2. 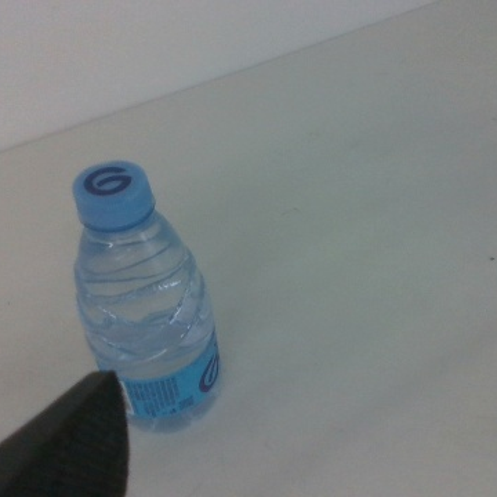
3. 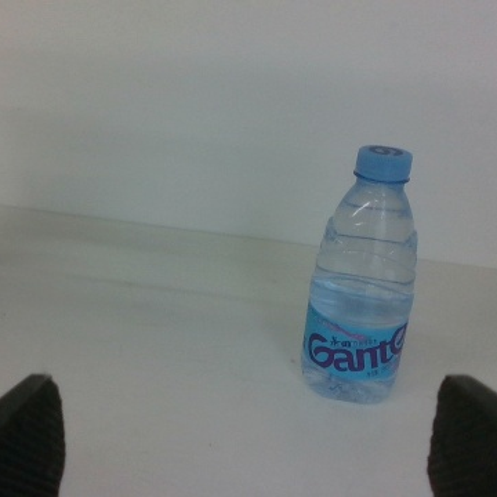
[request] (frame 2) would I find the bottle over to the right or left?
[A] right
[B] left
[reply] B
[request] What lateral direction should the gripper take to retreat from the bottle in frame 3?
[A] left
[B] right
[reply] A
